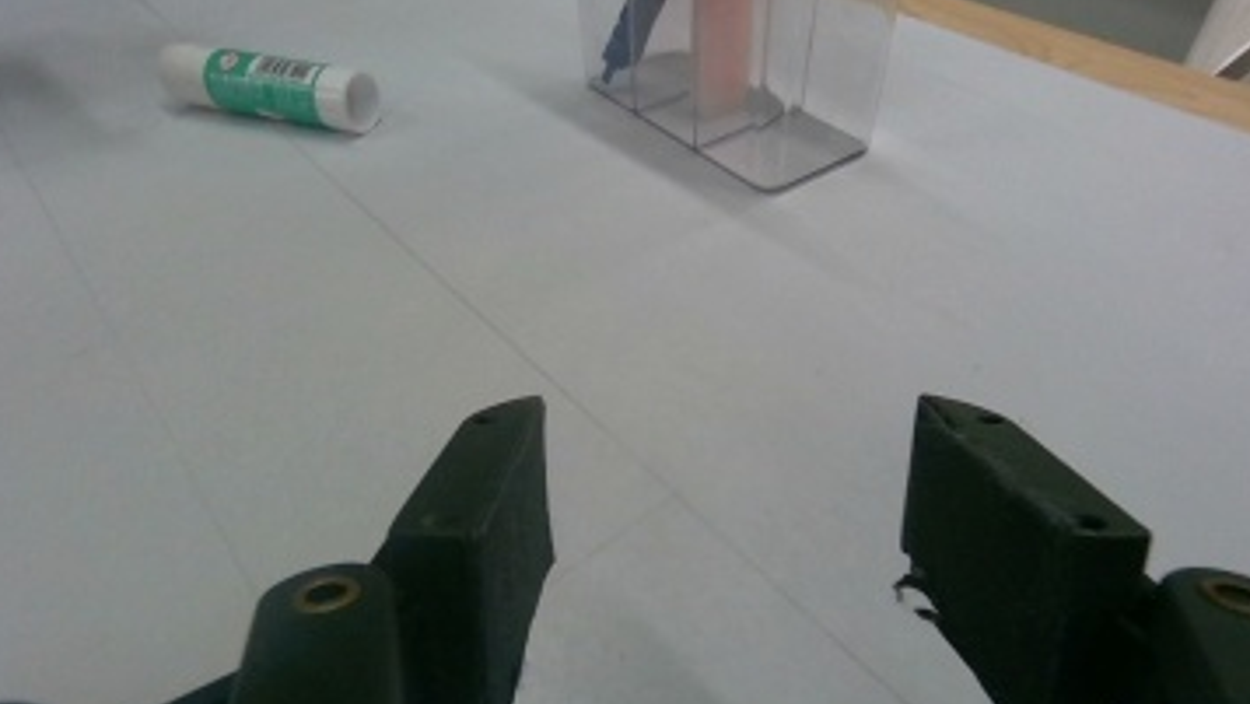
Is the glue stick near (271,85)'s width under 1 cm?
No
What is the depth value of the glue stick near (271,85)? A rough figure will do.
12 in
